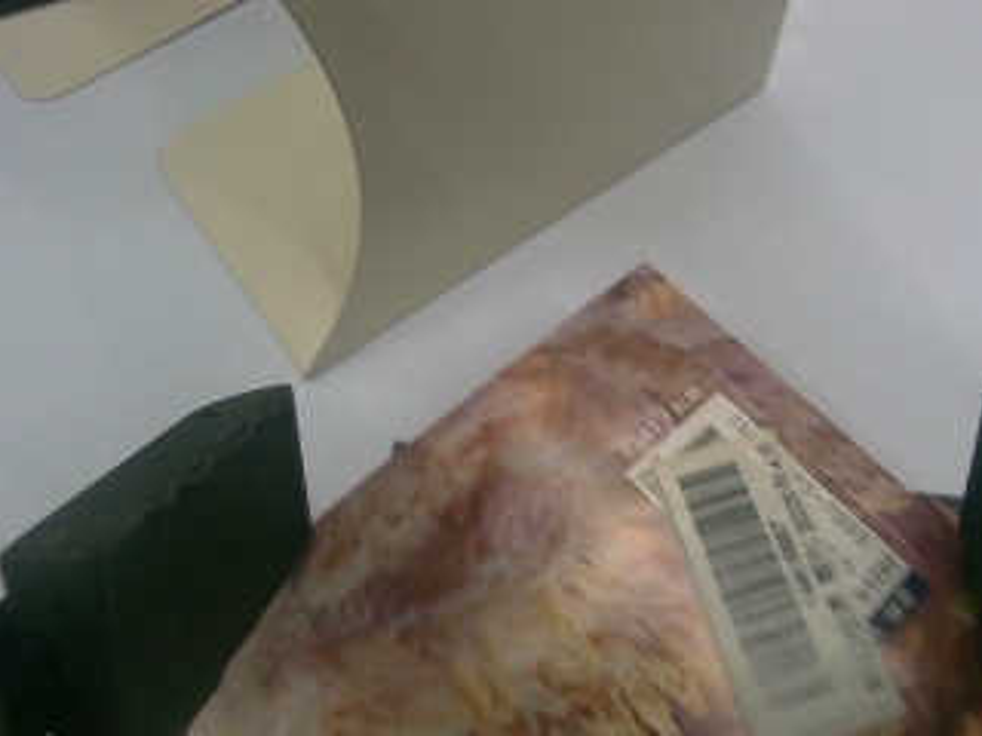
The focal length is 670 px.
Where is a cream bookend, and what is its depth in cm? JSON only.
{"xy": [520, 139], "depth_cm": 12.9}
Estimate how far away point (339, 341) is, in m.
0.138
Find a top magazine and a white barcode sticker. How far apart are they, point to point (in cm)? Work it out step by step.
Top magazine: pixel (566, 565), depth ≈ 9.1 cm
White barcode sticker: pixel (762, 568), depth ≈ 9.1 cm
Difference in the image plane ≈ 2.7 cm
Depth difference = 9.1 - 9.1 = 0.0 cm
Total distance = √(difference in the image plane² + depth difference²) = √(2.7² + 0.0²) = 2.7 cm
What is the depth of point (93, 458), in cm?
13.4
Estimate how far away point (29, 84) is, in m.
0.182
